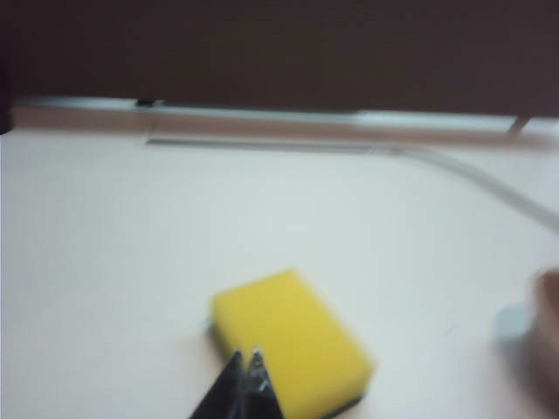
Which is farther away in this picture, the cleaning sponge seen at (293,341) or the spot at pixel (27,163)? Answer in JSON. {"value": "spot at pixel (27,163)"}
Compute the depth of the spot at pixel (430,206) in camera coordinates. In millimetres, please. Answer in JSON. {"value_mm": 493}
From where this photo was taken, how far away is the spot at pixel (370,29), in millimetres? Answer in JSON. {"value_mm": 635}
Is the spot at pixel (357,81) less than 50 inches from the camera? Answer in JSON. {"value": true}
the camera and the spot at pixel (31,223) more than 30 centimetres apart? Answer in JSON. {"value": true}
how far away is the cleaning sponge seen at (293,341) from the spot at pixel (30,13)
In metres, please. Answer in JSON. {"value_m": 0.609}
